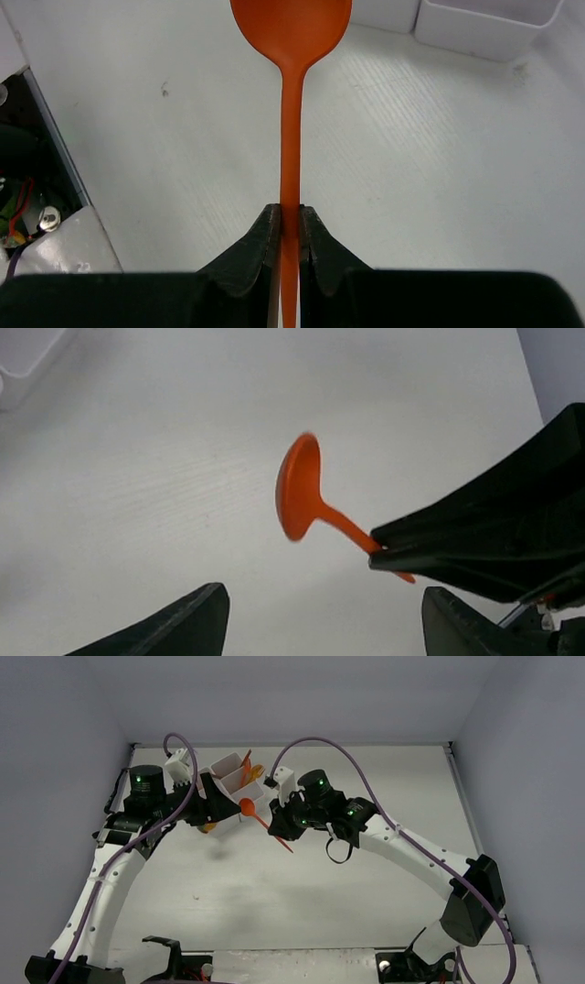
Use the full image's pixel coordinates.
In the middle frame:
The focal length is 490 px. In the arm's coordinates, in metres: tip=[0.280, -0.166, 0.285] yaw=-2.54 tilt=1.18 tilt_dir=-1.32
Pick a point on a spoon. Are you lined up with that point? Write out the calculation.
Spoon: at (300, 488)
Where the gripper would land if lowered straight down: (100, 607)
Error right in the picture: about 0.011 m
Error up in the picture: about 0.041 m
Picture right, in the arm's axes = (cos(yaw), sin(yaw)) = (cos(-2.54), sin(-2.54)) = (-0.824, -0.566)
Picture up, in the arm's axes = (-sin(yaw), cos(yaw)) = (0.566, -0.824)
Move = error right * picture right + error up * picture up = 0.011 * (-0.824, -0.566) + 0.041 * (0.566, -0.824) = (0.014, -0.040) m
Target = tip + move = (0.280, -0.166) + (0.014, -0.040) = (0.294, -0.206) m
Distance to move = sqrt(0.014^2 + (-0.040)^2) = 0.042 m
Lined up (within 0.02 m)? 0.042 >= 0.02, so no
